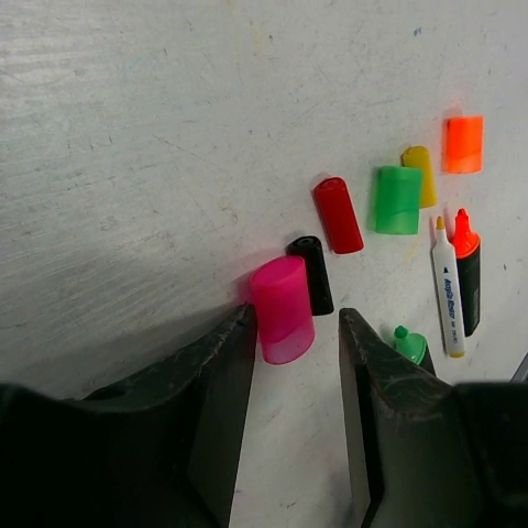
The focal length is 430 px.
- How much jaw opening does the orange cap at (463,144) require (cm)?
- about 2.3 cm
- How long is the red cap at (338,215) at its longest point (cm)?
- about 3.2 cm
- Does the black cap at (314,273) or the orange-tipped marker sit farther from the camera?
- the orange-tipped marker
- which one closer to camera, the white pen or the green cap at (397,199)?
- the green cap
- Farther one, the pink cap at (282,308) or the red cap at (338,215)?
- the red cap
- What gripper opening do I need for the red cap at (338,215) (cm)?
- about 1.3 cm
